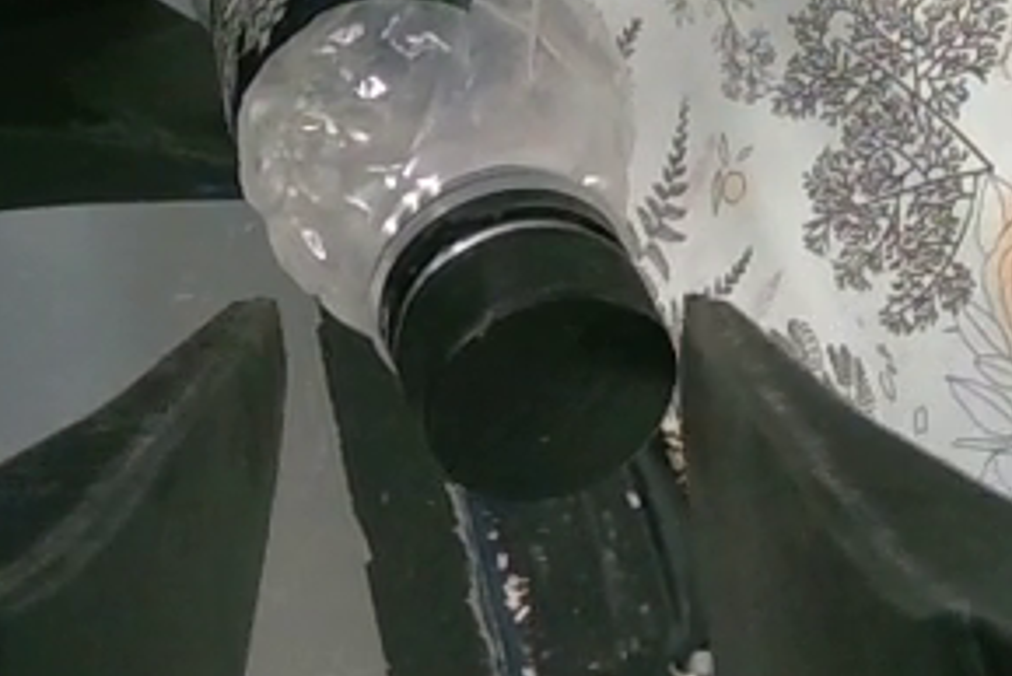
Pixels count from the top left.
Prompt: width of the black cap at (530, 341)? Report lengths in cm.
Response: I'd say 2.8 centimeters.

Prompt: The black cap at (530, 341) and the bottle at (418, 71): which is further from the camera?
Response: It would be the bottle.

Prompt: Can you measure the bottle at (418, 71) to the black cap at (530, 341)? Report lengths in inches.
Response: 1.6 inches or so.

